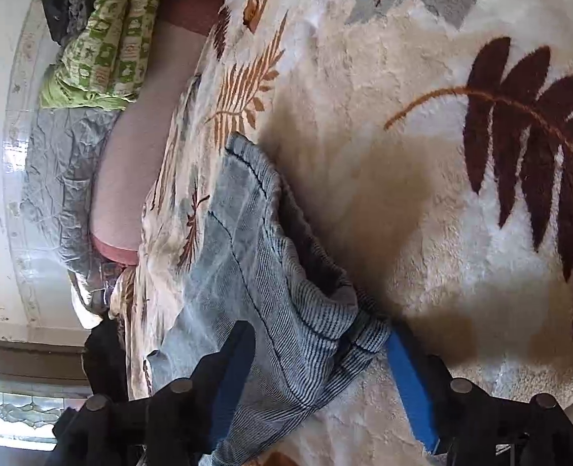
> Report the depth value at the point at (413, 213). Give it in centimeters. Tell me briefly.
In this image, the depth of the point at (413, 213) is roughly 10.4 cm.
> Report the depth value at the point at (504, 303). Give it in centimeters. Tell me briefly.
In this image, the depth of the point at (504, 303) is roughly 7.4 cm.
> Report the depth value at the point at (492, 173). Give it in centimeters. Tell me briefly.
In this image, the depth of the point at (492, 173) is roughly 8.0 cm.
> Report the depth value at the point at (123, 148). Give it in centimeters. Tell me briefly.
In this image, the depth of the point at (123, 148) is roughly 63.6 cm.
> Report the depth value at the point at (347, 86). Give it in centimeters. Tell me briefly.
In this image, the depth of the point at (347, 86) is roughly 14.3 cm.
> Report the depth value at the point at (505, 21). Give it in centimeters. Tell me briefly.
In this image, the depth of the point at (505, 21) is roughly 7.0 cm.
